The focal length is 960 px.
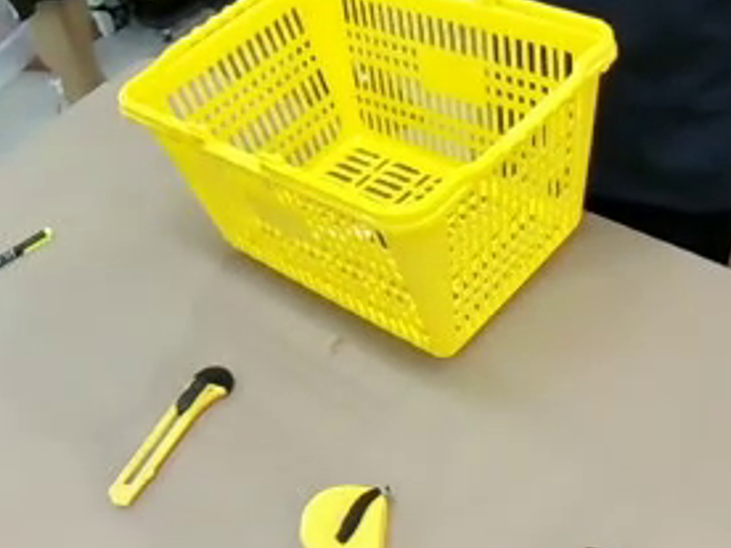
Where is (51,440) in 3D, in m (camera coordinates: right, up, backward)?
(-0.268, -0.143, -0.786)

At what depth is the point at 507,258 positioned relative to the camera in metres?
0.726

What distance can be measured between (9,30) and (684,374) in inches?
128.98

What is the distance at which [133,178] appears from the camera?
1.041 m

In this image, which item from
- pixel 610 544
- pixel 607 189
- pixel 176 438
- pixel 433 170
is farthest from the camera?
pixel 607 189

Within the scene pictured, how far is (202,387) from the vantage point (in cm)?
77.4

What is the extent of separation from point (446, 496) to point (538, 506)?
0.220 ft

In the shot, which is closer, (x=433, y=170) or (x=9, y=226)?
(x=433, y=170)

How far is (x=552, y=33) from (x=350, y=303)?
26.9 centimetres

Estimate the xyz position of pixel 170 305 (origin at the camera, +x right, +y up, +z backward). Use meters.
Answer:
(-0.179, -0.029, -0.873)

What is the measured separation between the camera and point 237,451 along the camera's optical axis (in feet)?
2.409

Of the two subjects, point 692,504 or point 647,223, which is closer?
point 692,504

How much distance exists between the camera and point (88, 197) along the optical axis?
3.396 feet

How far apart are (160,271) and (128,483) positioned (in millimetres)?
253

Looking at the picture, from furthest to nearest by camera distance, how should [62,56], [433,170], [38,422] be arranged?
[62,56] > [433,170] > [38,422]

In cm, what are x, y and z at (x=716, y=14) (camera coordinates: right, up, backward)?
(31.4, 23.1, -80.1)

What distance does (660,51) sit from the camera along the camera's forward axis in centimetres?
83.8

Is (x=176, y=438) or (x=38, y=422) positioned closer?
(x=176, y=438)

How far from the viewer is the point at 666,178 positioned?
921 millimetres

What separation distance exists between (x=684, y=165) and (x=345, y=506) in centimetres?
49.3

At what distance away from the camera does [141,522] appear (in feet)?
2.306

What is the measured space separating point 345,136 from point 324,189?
0.342 m

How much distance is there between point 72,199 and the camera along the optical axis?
1042mm
